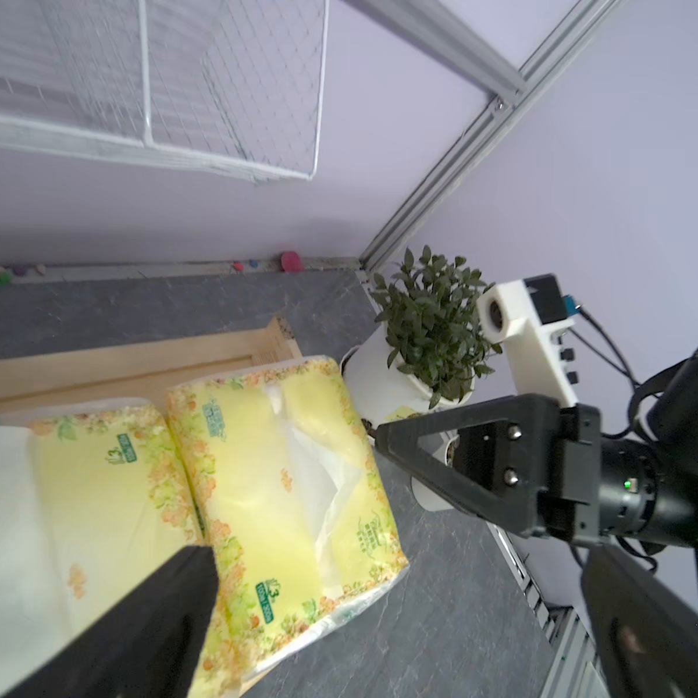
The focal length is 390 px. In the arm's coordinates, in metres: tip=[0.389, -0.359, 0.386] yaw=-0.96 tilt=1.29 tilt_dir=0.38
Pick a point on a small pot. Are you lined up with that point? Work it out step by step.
Small pot: at (389, 394)
Where the gripper would land if it went straight down: (225, 632)
Offset right in the picture ≈ 0.196 m
Offset up in the picture ≈ 0.279 m
Picture right, in the arm's axes = (cos(yaw), sin(yaw)) = (cos(-0.96), sin(-0.96)) = (0.574, -0.819)
Picture up, in the arm's axes = (-sin(yaw), cos(yaw)) = (0.819, 0.574)
Move = offset right × picture right + offset up × picture up = 0.196 × (0.574, -0.819) + 0.279 × (0.819, 0.574) = (0.341, 0.000) m
New position = tip + move = (0.389, -0.359) + (0.341, 0.000) = (0.730, -0.359) m
Length of the move = √(0.341² + 0.000²) = 0.341 m
Lined up (within 0.02 m)? 0.341 ≥ 0.02, so no
